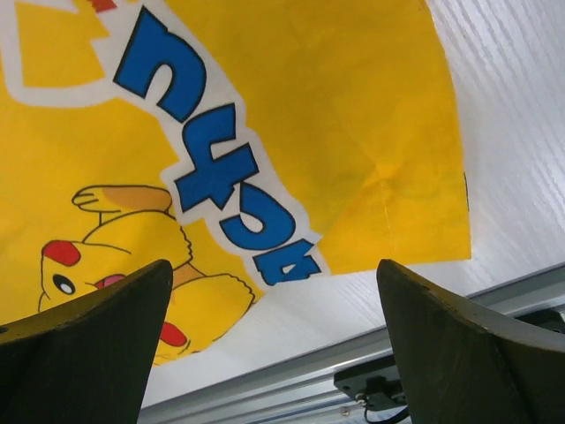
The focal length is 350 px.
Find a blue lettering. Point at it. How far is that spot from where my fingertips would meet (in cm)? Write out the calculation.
Where the fingertips would meet: at (273, 262), depth ~ 14.9 cm
Blue lettering: at (154, 48), depth ~ 16.8 cm
Forward = object depth - fingertip depth = 16.8 - 14.9 = 1.9 cm
Right of the fingertips ~ -5.9 cm
Down from the fingertips ~ -10.2 cm
Straight-line distance = sqrt(forward**2 + right**2 + down**2) = sqrt(1.9**2 + (-5.9)**2 + (-10.2)**2) = 11.9 cm
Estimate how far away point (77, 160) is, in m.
0.219
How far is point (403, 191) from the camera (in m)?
0.199
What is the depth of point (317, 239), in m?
0.231
